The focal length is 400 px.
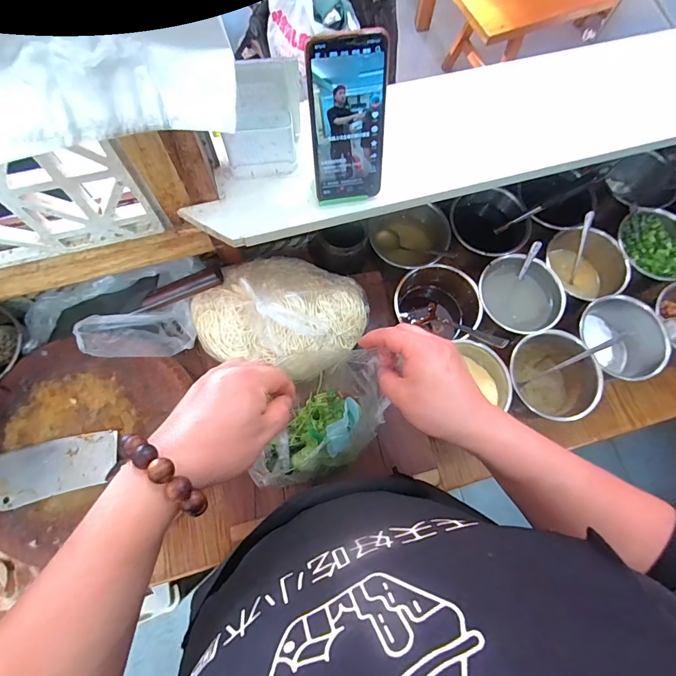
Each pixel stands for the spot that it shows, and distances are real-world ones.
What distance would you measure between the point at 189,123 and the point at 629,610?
1.307 feet

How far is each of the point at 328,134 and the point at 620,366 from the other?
0.613 meters

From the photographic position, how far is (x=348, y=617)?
0.213 m

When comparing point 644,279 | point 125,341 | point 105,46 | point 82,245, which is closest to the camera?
point 105,46

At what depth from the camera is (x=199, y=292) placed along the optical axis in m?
0.588

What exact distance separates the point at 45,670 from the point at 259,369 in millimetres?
228

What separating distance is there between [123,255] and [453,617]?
54.6 cm

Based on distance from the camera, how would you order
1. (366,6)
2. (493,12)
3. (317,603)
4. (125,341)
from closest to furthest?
(317,603) → (125,341) → (366,6) → (493,12)

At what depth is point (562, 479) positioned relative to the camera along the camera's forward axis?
34.2cm

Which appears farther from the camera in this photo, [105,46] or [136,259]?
[136,259]

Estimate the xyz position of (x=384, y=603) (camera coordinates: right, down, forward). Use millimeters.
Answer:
(25, 141, 214)

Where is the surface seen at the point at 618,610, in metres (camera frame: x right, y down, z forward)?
(0.129, 0.125, 0.184)

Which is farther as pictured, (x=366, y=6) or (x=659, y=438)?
(x=659, y=438)

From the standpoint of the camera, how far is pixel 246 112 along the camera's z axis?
0.434 meters

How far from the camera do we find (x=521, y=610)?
0.188m

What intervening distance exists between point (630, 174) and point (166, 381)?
2.900 feet

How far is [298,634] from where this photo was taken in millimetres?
211

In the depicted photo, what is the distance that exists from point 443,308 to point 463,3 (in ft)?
4.203

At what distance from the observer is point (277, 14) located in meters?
1.155

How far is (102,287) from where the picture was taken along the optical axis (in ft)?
2.035

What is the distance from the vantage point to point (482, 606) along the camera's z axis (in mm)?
193

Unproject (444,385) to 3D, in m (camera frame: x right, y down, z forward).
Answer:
(0.098, 0.043, 0.368)

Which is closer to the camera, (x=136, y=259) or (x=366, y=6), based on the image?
(x=136, y=259)
